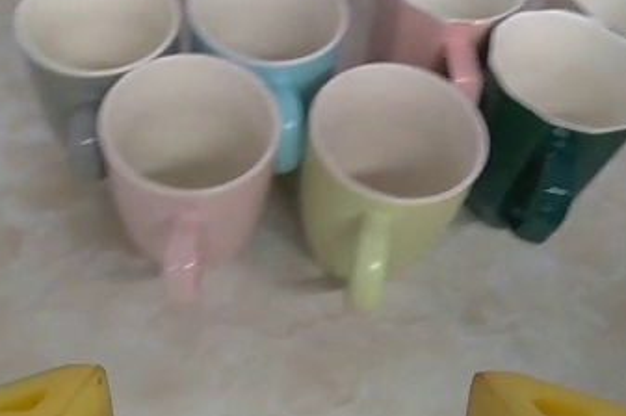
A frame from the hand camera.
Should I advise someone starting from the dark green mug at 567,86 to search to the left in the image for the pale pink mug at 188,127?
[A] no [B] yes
[B]
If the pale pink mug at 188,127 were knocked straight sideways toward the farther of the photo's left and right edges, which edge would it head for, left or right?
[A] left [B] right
[B]
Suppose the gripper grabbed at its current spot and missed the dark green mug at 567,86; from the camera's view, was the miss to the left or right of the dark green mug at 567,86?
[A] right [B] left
[B]
